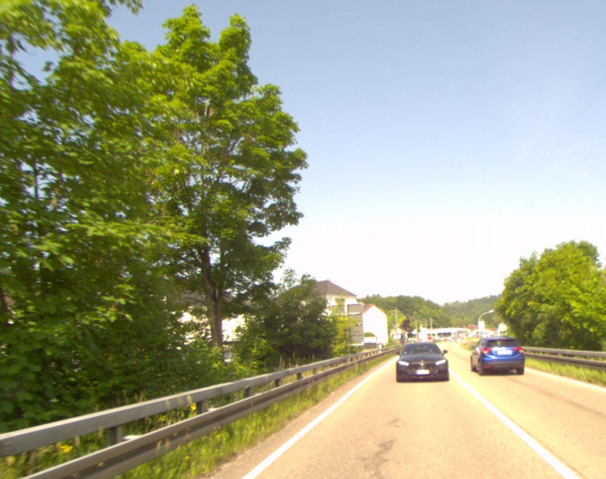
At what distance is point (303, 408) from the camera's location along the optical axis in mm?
10677

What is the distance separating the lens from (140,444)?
784cm

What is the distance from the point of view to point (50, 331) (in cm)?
678

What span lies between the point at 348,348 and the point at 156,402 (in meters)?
20.3

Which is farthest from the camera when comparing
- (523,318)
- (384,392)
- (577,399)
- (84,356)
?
(523,318)

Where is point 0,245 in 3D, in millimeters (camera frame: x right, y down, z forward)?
(-3613, 182, 6929)

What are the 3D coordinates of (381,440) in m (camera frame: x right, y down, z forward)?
(1.27, 3.25, 7.20)

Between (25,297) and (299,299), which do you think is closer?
(25,297)

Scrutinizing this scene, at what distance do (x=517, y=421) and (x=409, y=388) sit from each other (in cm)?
690

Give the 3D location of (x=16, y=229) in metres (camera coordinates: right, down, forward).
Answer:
(-3.33, -0.02, 6.75)

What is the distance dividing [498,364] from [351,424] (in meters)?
8.17

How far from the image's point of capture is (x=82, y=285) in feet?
23.8

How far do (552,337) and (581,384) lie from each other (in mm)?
12532

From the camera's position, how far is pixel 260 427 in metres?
8.12

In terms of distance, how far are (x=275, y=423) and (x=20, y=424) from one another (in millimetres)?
3889

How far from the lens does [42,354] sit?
6.77 metres

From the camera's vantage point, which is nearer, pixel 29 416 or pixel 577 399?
pixel 29 416

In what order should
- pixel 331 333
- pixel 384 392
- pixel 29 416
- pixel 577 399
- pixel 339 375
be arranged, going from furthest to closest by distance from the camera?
1. pixel 331 333
2. pixel 339 375
3. pixel 384 392
4. pixel 577 399
5. pixel 29 416

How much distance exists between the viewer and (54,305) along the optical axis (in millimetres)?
6940

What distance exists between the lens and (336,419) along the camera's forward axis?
9.74 m

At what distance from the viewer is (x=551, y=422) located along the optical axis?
295 inches

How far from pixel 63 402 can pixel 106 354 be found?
1.04 metres

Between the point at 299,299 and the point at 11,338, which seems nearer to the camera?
the point at 11,338
